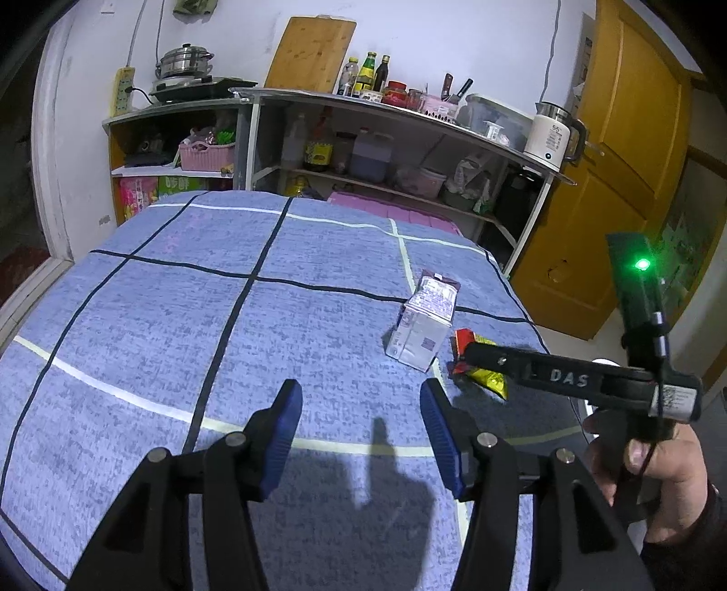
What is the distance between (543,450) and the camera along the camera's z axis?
17.3cm

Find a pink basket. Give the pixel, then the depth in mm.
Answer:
(207, 154), 726 mm

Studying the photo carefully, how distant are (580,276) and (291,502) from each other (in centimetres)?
148.8

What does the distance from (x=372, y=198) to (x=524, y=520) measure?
1.18 metres

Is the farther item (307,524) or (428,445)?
(428,445)

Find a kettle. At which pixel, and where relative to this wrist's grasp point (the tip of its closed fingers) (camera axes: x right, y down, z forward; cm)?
(552,136), offset (62.7, -60.6, 47.9)

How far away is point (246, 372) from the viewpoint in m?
0.18

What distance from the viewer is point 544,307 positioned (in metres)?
1.18

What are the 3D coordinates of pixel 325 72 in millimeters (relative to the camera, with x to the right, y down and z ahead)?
(-144, -998, 841)

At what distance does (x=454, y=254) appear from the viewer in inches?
15.29

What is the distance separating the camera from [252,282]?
0.26 metres

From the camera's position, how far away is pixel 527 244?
1.02 meters

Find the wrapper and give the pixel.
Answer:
(482, 373)

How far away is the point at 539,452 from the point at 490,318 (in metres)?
0.16

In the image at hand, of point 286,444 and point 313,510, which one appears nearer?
point 286,444

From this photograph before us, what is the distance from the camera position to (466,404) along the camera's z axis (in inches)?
7.76

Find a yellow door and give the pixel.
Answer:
(609, 181)

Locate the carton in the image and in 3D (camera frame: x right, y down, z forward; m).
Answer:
(425, 324), at (0.046, 0.009, 0.192)

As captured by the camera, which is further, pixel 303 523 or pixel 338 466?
pixel 338 466

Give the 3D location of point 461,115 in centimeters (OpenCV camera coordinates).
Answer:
(44.2, -85.0, 93.2)

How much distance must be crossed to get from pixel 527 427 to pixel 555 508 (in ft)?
0.58

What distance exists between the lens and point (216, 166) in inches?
29.88
